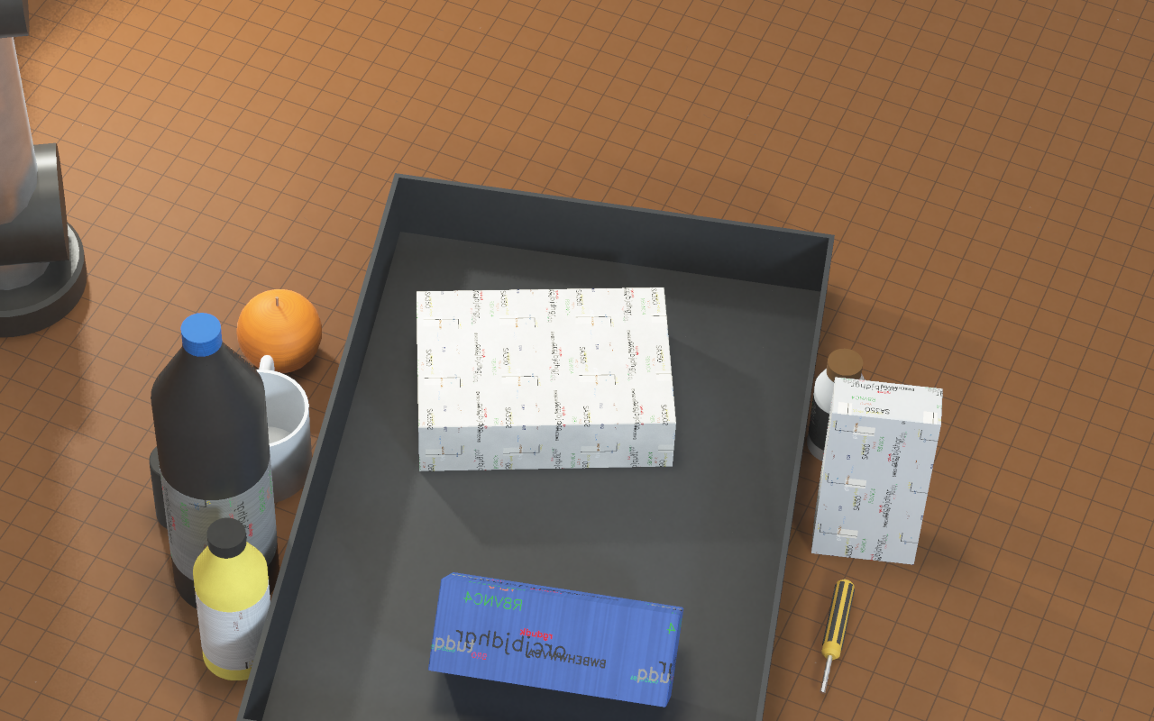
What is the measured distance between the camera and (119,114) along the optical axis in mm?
2789

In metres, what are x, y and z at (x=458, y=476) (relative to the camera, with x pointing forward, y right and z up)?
(2.514, -0.102, -0.099)

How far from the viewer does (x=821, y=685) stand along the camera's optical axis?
2377 millimetres

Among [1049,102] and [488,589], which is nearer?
[488,589]

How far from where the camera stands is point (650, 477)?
2.520 meters

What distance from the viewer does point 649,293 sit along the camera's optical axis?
257.6cm

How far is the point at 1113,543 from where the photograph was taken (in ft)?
8.172

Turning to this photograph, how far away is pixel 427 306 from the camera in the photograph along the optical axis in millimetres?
2558

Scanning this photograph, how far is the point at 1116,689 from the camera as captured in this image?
2.394 meters

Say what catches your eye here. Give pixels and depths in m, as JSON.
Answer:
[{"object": "box", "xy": [555, 639], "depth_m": 2.313}]

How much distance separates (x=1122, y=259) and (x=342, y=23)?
2.598 feet

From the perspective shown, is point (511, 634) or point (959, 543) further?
point (959, 543)

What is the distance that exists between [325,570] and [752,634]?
359 mm

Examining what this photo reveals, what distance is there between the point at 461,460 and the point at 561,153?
15.59 inches

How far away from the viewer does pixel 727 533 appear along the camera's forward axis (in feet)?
8.146

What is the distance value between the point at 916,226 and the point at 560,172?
0.337m

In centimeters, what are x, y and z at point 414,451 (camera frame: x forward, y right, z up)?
(253.1, -14.1, -7.8)

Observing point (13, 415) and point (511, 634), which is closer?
point (511, 634)
